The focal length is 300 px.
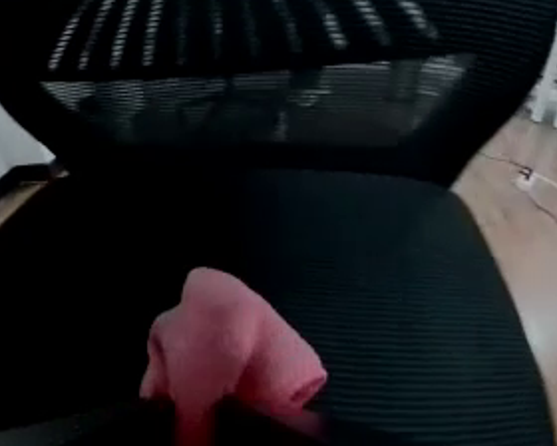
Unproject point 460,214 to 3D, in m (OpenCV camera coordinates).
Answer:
(0.163, -0.010, 0.262)

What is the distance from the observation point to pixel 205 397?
95mm

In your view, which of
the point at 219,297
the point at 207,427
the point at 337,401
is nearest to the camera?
the point at 207,427

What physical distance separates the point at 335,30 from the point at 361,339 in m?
0.210

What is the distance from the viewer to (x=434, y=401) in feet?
0.466

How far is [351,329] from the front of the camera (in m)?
0.175

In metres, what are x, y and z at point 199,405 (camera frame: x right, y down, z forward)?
(-0.026, 0.066, 0.093)

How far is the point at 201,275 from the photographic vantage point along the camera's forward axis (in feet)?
0.417

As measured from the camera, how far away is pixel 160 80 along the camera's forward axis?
240 millimetres

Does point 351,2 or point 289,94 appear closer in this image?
point 351,2

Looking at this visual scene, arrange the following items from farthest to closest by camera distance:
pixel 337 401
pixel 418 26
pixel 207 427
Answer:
pixel 418 26, pixel 337 401, pixel 207 427

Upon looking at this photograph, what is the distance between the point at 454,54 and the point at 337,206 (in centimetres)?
14.7

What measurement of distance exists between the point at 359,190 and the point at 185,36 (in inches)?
7.87

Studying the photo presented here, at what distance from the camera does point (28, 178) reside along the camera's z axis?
1.174 metres

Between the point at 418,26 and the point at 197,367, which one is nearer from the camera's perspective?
the point at 197,367

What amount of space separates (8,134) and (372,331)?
64.95 inches

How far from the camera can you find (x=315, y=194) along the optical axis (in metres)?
0.277

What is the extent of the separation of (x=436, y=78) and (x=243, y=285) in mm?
209

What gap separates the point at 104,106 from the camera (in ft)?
0.828

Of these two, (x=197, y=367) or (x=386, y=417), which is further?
(x=386, y=417)

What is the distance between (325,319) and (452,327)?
81 millimetres

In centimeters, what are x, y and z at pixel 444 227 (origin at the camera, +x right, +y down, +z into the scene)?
(13.9, 0.3, 24.7)

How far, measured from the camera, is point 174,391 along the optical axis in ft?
0.312
